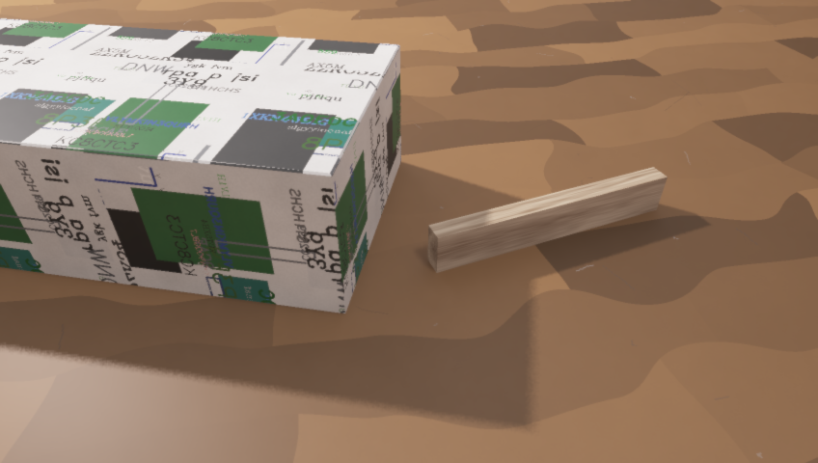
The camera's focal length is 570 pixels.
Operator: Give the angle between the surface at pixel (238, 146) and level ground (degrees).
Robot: 0
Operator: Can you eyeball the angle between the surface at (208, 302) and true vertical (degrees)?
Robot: 90
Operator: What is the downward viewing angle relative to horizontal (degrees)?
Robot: 38
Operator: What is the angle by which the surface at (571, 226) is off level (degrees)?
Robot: 90
